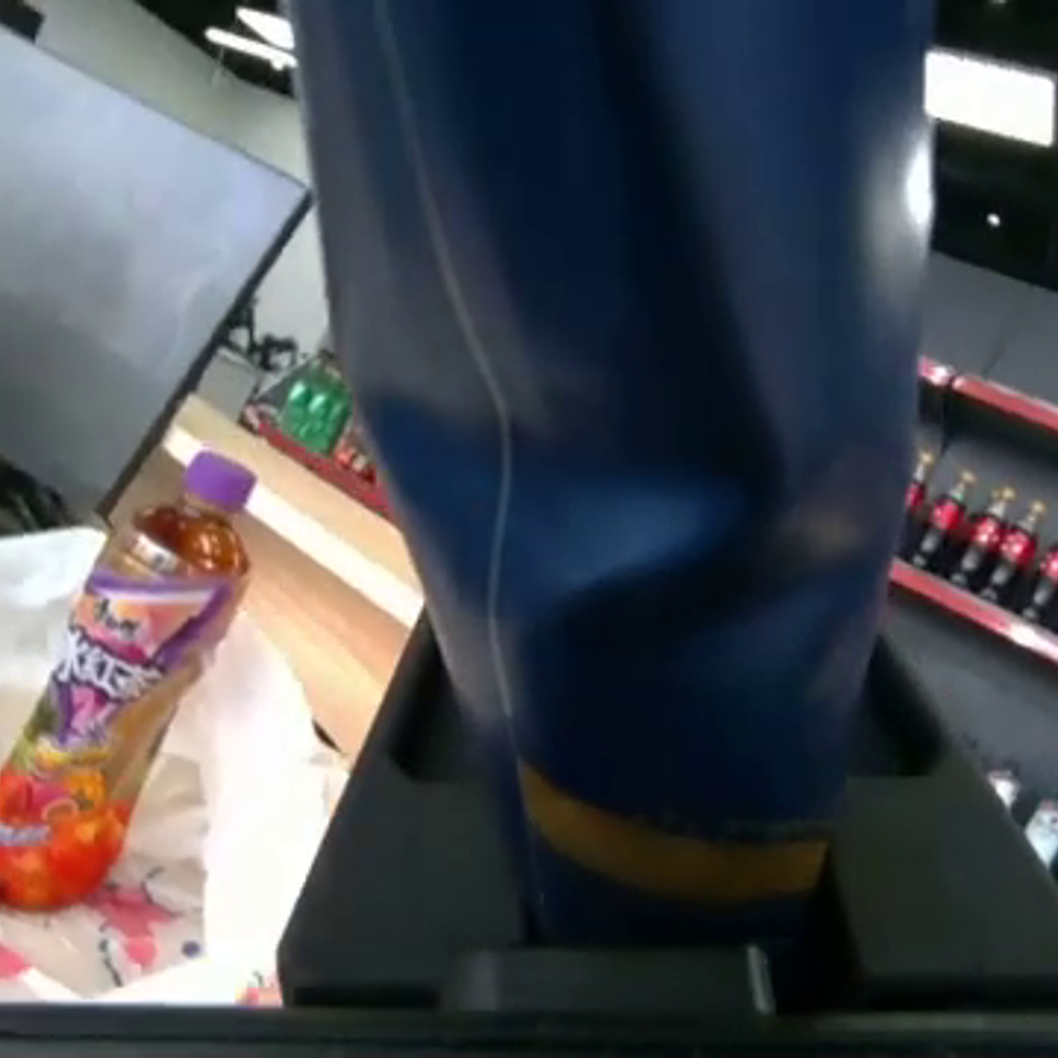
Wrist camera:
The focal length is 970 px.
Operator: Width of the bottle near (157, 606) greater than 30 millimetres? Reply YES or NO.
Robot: YES.
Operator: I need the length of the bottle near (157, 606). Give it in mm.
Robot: 219 millimetres.
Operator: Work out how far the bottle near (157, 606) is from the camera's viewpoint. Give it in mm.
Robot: 418 millimetres.
